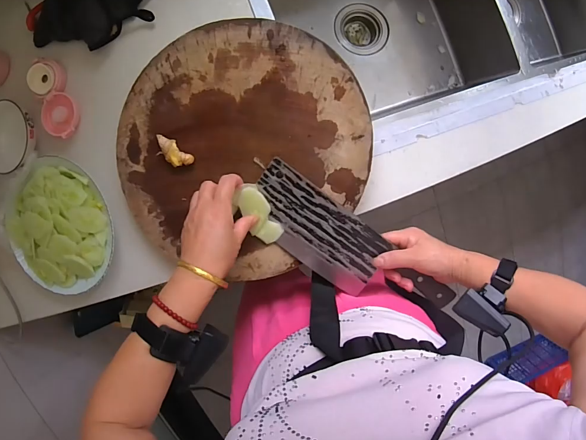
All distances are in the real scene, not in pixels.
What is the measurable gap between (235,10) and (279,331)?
434 mm

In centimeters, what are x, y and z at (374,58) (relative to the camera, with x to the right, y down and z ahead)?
(16.3, -31.9, 66.0)

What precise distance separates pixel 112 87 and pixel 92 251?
0.238m

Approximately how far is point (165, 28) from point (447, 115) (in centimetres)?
43.1

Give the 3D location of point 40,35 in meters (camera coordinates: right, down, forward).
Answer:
(-0.400, -0.274, 0.411)

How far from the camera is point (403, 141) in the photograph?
1.612ft

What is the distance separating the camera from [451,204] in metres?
1.315

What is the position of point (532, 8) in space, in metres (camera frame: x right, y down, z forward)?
(0.590, -0.495, 0.630)

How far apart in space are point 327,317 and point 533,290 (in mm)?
240

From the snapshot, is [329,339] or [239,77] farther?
[239,77]

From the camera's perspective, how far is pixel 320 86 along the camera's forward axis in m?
0.434

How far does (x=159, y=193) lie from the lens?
452 mm

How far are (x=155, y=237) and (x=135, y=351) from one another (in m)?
0.177

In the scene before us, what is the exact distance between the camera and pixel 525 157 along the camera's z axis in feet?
4.182

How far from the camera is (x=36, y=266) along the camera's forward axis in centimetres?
45.9

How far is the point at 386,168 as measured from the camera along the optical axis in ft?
1.638

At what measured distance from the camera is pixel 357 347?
0.339 metres

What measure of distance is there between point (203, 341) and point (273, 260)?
0.149m

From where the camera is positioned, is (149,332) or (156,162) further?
(156,162)

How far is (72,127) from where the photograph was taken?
0.445m
